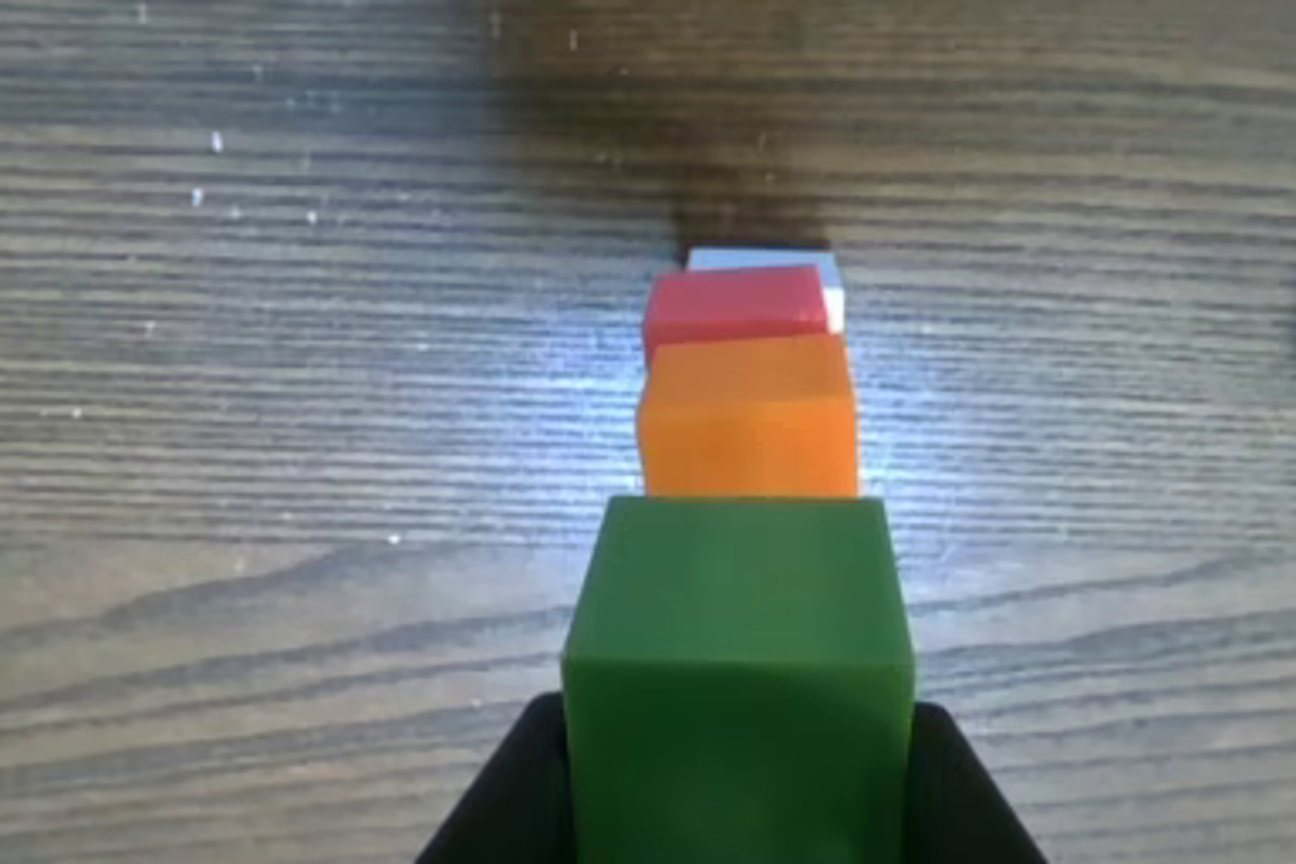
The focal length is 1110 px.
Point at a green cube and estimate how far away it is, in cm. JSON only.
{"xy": [734, 666], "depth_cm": 8.1}
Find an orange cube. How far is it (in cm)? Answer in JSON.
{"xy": [750, 410], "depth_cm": 12.6}
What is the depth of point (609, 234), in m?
0.200
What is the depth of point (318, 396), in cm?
21.1
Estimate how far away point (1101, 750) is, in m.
0.240
